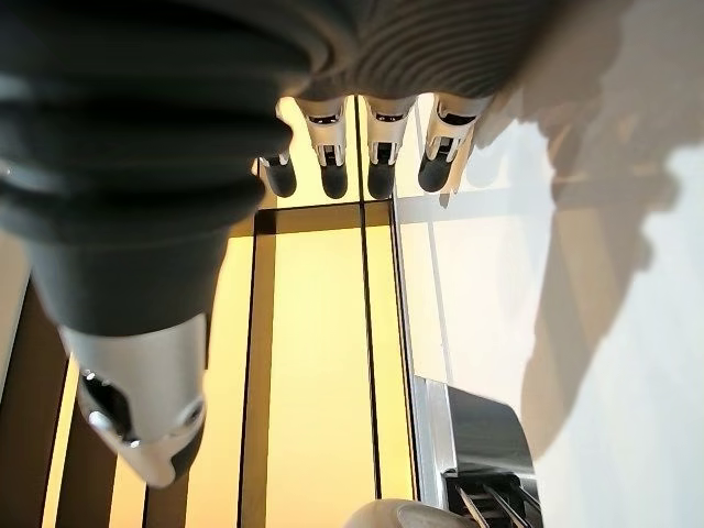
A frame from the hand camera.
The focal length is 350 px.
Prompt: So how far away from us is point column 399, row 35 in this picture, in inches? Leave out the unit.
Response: 2.8

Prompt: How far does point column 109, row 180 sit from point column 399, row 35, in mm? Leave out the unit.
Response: 61

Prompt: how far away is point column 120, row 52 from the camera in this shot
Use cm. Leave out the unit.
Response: 4.2

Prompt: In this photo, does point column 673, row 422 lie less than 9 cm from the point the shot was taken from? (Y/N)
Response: Y

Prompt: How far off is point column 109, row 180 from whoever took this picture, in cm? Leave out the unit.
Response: 4.9

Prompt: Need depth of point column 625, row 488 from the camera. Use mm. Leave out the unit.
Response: 68

